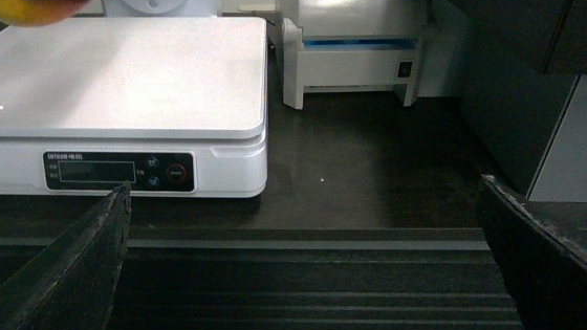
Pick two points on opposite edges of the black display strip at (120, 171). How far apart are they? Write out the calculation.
Actual span ≈ 13.0 cm
Edge pixels: (44, 170), (193, 172)
Span in the image = sqrt((193 - 44)^2 + (172 - 170)^2) = 149 px
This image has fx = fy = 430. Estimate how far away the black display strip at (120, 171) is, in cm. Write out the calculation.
Depth = focal length * actual span / span in the image = 430 * 13.0 / 149 = 37.5 cm
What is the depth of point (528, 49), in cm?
29.6
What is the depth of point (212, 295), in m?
0.405
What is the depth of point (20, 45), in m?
0.517
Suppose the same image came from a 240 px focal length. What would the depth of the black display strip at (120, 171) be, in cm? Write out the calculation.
Depth = focal length * actual span / span in the image = 240 * 13.0 / 149 = 20.9 cm
